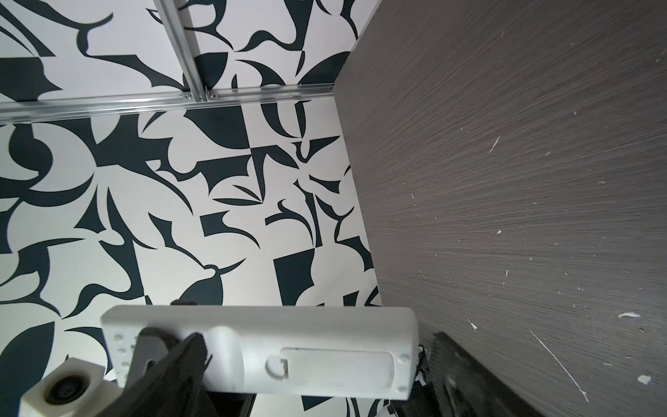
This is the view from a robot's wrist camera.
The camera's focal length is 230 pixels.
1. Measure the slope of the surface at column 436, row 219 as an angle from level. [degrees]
0
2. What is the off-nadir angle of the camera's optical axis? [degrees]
69
